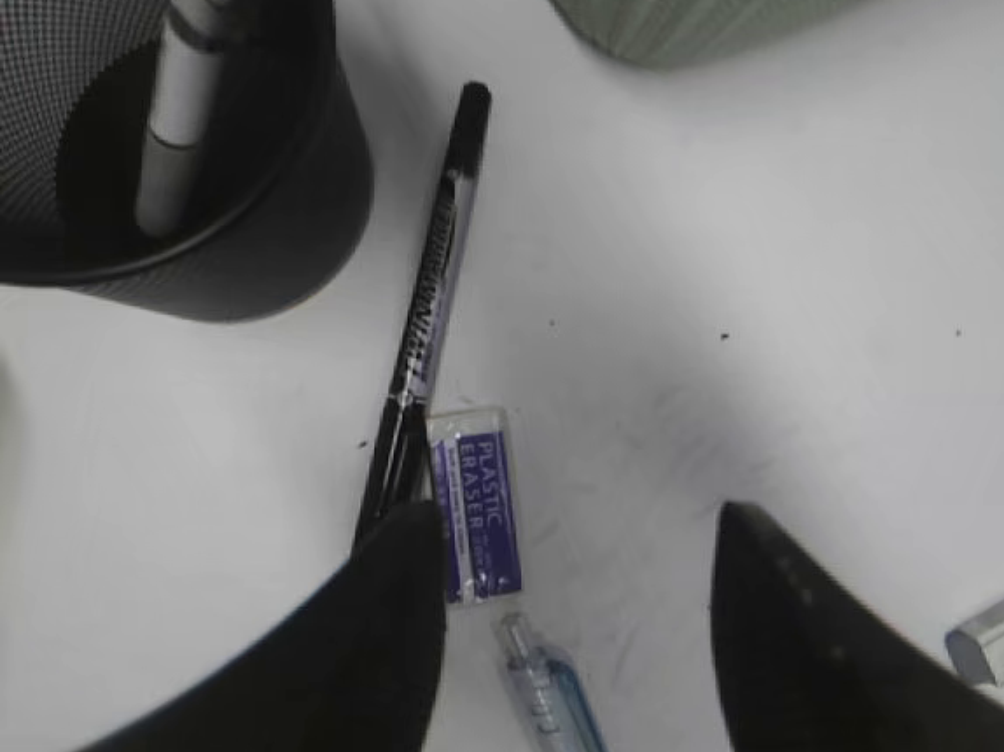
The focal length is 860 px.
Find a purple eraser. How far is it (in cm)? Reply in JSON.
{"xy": [476, 502], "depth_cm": 22.5}
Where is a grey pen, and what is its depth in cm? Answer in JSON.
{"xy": [177, 104], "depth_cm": 16.4}
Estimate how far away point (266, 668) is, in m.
0.08
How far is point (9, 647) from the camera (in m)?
0.22
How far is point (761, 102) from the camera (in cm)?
25.4
